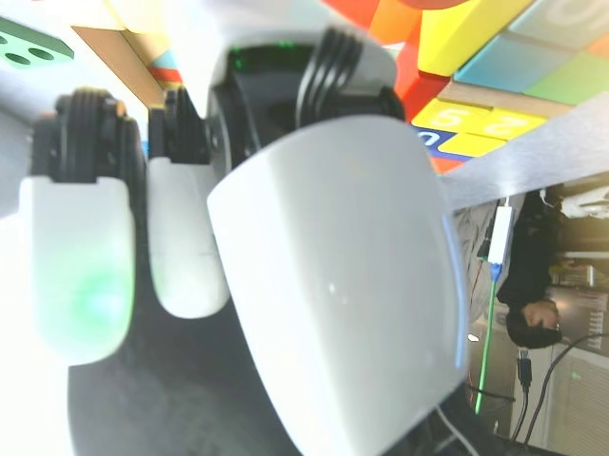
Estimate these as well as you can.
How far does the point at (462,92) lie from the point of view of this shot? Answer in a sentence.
The point at (462,92) lies at roughly 5 inches from the camera.
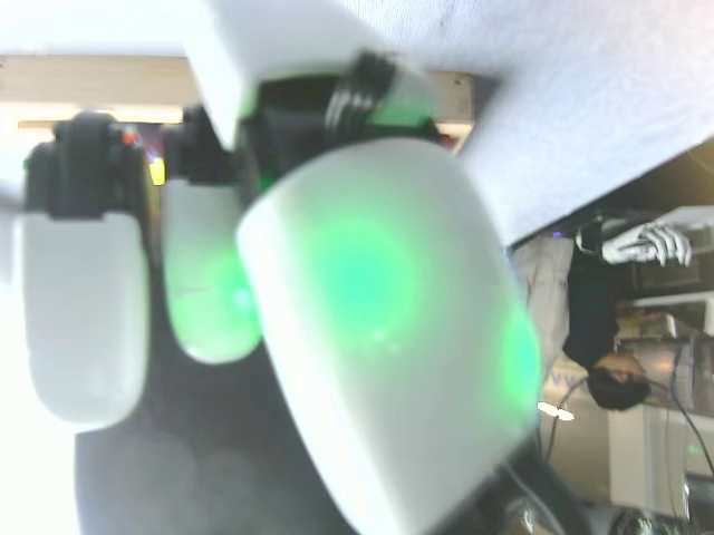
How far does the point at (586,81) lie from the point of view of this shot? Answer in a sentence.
The point at (586,81) lies at roughly 8 inches from the camera.
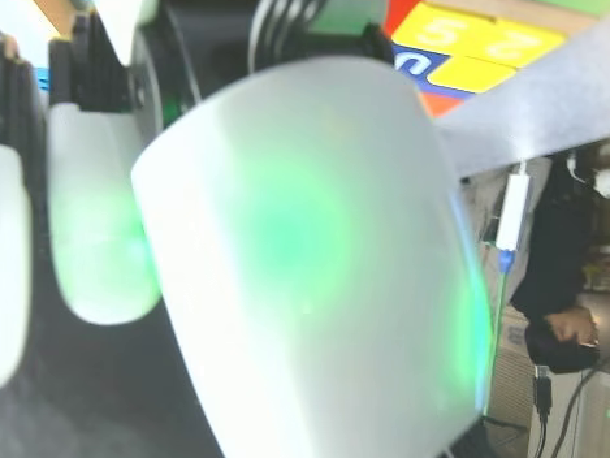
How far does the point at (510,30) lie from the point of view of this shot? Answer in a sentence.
The point at (510,30) lies at roughly 6 inches from the camera.
